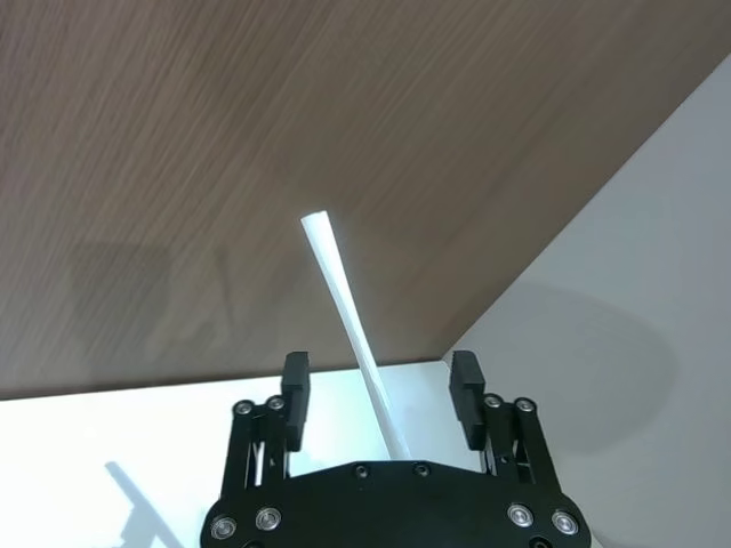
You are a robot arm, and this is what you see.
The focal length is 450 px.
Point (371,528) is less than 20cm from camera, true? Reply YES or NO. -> YES
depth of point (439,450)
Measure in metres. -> 0.562m
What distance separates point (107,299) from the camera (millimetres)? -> 270mm
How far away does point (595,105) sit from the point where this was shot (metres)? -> 0.431m
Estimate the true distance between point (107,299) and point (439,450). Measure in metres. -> 0.434m
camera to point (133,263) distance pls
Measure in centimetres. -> 26.2cm
